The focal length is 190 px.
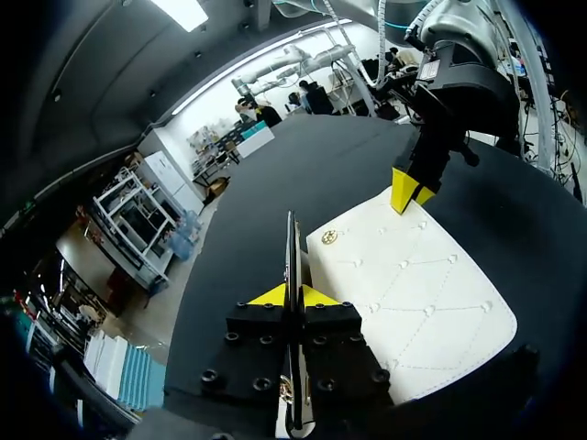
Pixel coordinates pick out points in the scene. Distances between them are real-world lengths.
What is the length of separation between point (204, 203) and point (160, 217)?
1846 millimetres

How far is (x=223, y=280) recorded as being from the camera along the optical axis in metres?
0.345

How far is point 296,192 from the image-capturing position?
45.4 centimetres

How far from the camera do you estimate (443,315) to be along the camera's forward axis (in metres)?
0.078

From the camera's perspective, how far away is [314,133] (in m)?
0.857

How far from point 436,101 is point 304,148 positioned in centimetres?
64.8

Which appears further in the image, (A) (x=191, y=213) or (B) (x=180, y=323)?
(A) (x=191, y=213)

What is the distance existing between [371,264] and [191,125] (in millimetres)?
6525

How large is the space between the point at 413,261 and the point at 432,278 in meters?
0.023

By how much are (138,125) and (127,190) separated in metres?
2.571

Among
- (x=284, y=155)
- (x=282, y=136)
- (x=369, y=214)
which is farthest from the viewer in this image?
(x=282, y=136)

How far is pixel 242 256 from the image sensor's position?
372mm

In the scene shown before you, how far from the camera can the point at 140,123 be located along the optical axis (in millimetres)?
3863

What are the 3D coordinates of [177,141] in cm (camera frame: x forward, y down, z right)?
(505.9, -244.7, -370.3)

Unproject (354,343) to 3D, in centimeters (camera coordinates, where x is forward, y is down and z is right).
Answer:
(6.6, 5.2, 2.6)

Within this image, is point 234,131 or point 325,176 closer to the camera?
point 325,176

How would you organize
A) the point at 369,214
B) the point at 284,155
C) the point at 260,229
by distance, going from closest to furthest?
the point at 369,214 → the point at 260,229 → the point at 284,155

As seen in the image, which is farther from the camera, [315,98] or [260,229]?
[315,98]

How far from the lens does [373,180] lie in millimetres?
322

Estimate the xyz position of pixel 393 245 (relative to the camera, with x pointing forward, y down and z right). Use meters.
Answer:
(0.153, 0.024, 0.088)

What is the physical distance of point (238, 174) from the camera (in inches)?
42.72

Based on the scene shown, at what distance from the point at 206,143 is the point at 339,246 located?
6207mm

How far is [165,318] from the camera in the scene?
6.331 feet
